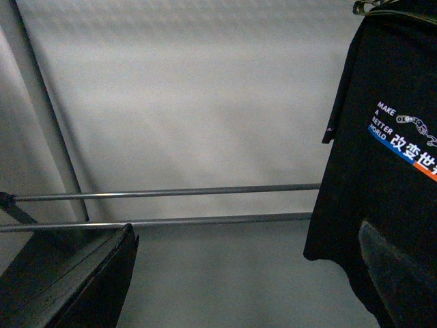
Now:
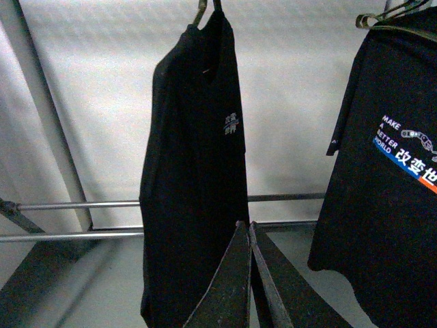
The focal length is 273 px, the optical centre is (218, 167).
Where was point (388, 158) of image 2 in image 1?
[383, 144]
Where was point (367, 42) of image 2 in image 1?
[363, 28]
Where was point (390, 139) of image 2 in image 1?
[385, 126]
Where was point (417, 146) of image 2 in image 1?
[412, 131]
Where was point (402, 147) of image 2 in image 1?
[397, 133]
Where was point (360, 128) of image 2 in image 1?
[356, 115]
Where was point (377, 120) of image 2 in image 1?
[372, 107]
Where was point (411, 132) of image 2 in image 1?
[406, 118]
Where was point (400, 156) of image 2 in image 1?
[395, 142]
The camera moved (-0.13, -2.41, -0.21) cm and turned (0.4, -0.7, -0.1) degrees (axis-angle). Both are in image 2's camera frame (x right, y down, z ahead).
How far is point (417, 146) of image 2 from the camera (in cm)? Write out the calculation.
In image 1: (412, 131)
Lens distortion: small
Without the rotation = (412, 131) rotated by (-0.4, 0.7, 0.1) degrees = (417, 133)
Shift in y = 133 - 146 = -13 px
Pixels from centre = 133 - 167 = -34 px
Depth = (focal length * move down - pixels from centre * move ahead) / shift = (273 * (-2.41) - (-34) * (-0.21)) / (-13) = (-657.93 - 7.14) / (-13) = -665.07 / (-13) = 51.2 cm
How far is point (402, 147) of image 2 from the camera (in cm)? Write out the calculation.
In image 1: (397, 133)
Lens distortion: small
Without the rotation = (397, 133) rotated by (-0.4, 0.7, 0.1) degrees = (402, 135)
Shift in y = 135 - 147 = -12 px
Pixels from centre = 135 - 167 = -32 px
Depth = (focal length * move down - pixels from centre * move ahead) / shift = (273 * (-2.41) - (-32) * (-0.21)) / (-12) = (-657.93 - 6.72) / (-12) = -664.65 / (-12) = 55.4 cm
